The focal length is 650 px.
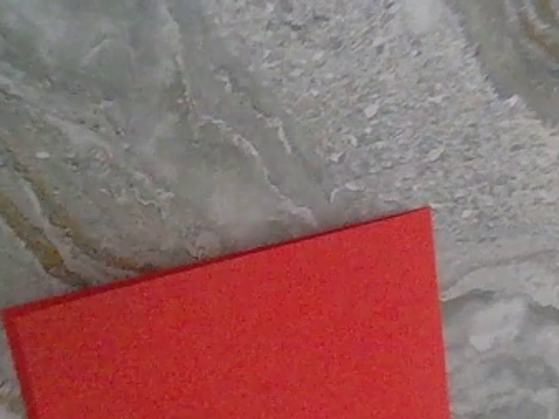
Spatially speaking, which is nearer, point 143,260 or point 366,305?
point 143,260

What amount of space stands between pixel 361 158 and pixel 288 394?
5.6cm

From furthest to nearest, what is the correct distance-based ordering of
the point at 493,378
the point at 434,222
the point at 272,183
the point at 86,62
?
the point at 493,378 → the point at 434,222 → the point at 272,183 → the point at 86,62

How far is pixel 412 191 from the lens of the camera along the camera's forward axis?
0.159m

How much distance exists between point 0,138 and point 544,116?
0.136 metres

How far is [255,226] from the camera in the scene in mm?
140

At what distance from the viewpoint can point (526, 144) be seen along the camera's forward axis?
17.6cm

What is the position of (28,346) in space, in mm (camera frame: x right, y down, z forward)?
(-43, 24, 118)

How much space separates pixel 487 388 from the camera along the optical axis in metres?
0.188

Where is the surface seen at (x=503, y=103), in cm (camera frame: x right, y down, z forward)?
(6.0, -2.8, 16.9)

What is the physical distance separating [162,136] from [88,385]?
0.157 feet

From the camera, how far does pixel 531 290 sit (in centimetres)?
18.9

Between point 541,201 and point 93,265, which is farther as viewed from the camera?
point 541,201

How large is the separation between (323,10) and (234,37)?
0.069 ft

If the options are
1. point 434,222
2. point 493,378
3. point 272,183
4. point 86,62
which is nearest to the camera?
point 86,62

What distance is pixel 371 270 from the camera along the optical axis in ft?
0.499

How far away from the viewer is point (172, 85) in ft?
0.417

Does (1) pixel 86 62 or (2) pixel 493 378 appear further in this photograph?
(2) pixel 493 378

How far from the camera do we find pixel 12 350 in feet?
0.393

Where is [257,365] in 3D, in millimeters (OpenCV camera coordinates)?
(-5, 33, 139)

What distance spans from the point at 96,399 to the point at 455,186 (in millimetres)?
99

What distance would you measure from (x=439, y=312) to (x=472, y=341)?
2.4cm

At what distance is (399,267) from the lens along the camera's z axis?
0.157 meters
